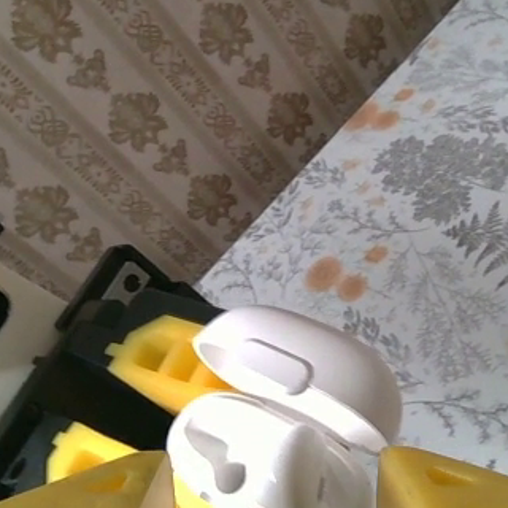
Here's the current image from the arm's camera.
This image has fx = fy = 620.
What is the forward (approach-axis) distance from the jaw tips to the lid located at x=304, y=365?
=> 2.1 centimeters.
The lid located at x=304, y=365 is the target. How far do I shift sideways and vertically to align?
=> Right by 0.5 centimeters; up by 0.5 centimeters.
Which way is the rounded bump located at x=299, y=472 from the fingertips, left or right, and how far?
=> Right by 0.4 centimeters.
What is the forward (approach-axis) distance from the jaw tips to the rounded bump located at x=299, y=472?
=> 1.3 centimeters.
